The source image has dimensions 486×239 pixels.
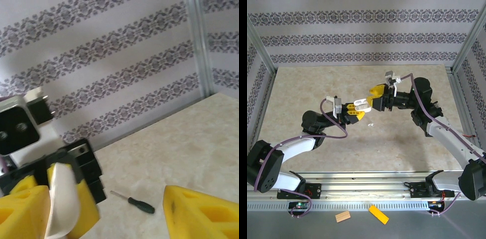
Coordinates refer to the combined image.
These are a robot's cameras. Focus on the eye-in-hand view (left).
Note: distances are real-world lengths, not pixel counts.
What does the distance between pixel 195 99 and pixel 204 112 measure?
14.4 cm

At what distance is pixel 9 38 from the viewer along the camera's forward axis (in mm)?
584

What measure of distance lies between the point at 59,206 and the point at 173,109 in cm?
79.8

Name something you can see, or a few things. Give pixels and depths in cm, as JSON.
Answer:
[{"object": "screwdriver", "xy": [140, 203], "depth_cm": 47.6}]

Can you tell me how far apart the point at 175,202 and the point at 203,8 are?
0.79m

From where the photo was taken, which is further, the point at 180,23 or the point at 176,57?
the point at 176,57

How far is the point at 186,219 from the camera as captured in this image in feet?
0.23

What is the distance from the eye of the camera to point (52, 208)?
0.11m

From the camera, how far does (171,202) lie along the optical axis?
86mm

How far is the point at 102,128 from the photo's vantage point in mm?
794

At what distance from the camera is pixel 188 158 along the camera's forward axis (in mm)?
569

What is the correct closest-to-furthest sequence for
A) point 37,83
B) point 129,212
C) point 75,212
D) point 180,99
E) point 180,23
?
1. point 75,212
2. point 129,212
3. point 37,83
4. point 180,23
5. point 180,99

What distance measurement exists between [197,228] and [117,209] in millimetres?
480

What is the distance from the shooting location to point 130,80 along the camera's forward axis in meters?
0.75

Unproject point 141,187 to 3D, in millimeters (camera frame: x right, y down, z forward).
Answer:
(58, 187, 536)

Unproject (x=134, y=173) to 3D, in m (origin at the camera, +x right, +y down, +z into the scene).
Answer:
(0.043, 0.162, 0.591)

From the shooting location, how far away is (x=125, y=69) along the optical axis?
730 mm

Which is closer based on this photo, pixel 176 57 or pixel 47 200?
pixel 47 200
